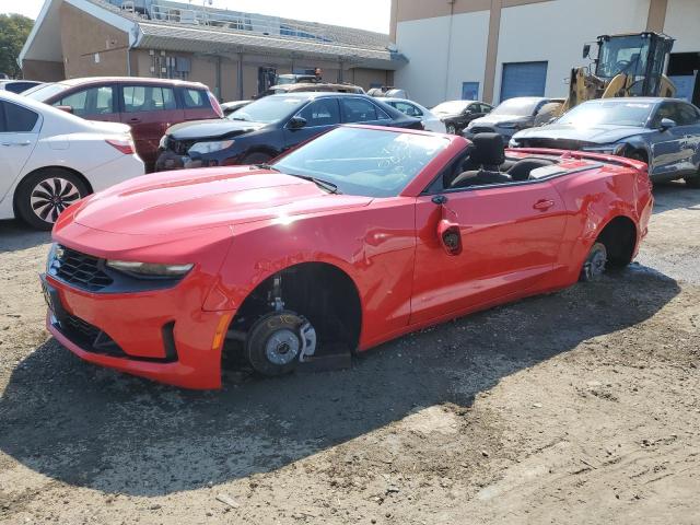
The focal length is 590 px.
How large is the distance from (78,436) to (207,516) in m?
0.85

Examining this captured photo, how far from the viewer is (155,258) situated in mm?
2678

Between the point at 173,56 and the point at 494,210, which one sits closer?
the point at 494,210

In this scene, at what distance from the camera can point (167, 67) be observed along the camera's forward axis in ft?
78.7

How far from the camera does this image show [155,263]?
2676mm

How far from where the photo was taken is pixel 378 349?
3684mm

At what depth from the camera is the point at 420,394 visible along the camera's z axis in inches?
125

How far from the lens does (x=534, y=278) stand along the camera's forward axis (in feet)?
13.8

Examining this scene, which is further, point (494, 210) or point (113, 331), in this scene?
point (494, 210)

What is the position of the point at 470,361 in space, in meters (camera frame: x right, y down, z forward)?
(0.74, 0.61, 3.61)

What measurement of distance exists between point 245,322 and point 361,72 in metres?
30.6

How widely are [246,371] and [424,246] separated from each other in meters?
1.24

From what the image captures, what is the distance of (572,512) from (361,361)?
1.50 meters

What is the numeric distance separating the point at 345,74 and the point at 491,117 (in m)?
16.4

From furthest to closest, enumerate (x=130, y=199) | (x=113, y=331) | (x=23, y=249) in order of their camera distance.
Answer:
(x=23, y=249) → (x=130, y=199) → (x=113, y=331)

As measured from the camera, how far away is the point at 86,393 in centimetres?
303

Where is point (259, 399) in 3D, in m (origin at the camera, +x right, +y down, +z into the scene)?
(-0.47, 0.71, 3.05)

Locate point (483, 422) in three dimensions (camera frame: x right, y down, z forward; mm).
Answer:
(673, 805, 2941)

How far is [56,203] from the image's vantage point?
6266mm

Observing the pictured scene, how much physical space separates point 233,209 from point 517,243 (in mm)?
1977

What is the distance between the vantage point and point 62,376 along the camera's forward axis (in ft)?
10.4

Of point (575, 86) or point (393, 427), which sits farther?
point (575, 86)

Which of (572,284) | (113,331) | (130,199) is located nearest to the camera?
(113,331)
